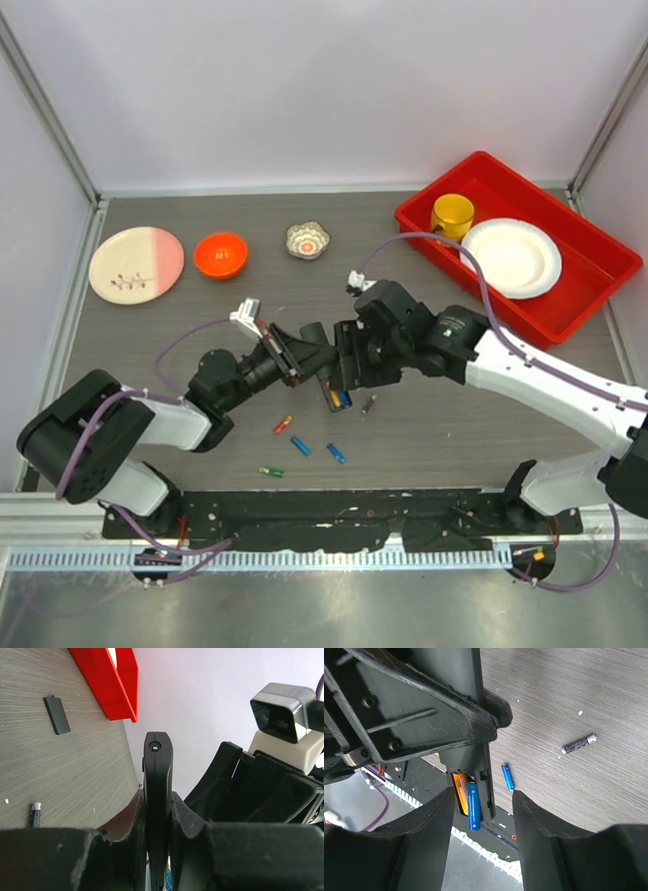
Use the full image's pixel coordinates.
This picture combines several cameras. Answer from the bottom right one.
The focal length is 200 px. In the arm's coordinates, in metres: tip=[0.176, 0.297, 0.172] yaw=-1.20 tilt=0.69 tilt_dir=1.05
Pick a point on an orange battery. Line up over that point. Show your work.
Orange battery: at (460, 792)
Where the gripper would land: (483, 793)
Error right in the image ≈ -0.019 m
Error up in the image ≈ -0.003 m
Image right, in the arm's axes = (cos(yaw), sin(yaw)) = (cos(-1.20), sin(-1.20)) = (0.362, -0.932)
Image up, in the arm's axes = (-sin(yaw), cos(yaw)) = (0.932, 0.362)
Move = error right * image right + error up * image up = -0.019 * (0.362, -0.932) + (-0.003) * (0.932, 0.362) = (-0.010, 0.017) m
New position = tip + move = (0.176, 0.297) + (-0.010, 0.017) = (0.166, 0.314) m
Distance to move = sqrt((-0.010)^2 + 0.017^2) = 0.01972 m
Lined up before moving (within 0.02 m)? 0.01972 < 0.02, so yes
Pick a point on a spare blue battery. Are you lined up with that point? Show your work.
Spare blue battery: at (507, 776)
Where the gripper would land: (483, 793)
Error right in the image ≈ -0.037 m, after correcting for the viewing angle (in raw pixels, the point is right of the landing spot)
Error up in the image ≈ -0.049 m, after correcting for the viewing angle (in raw pixels, the point is above the landing spot)
Image right, in the arm's axes = (cos(yaw), sin(yaw)) = (cos(-1.20), sin(-1.20)) = (0.362, -0.932)
Image up, in the arm's axes = (-sin(yaw), cos(yaw)) = (0.932, 0.362)
Move = error right * image right + error up * image up = -0.037 * (0.362, -0.932) + (-0.049) * (0.932, 0.362) = (-0.059, 0.017) m
New position = tip + move = (0.176, 0.297) + (-0.059, 0.017) = (0.117, 0.314) m
Distance to move = sqrt((-0.059)^2 + 0.017^2) = 0.061 m
Lined up (within 0.02 m)? 0.061 >= 0.02, so no
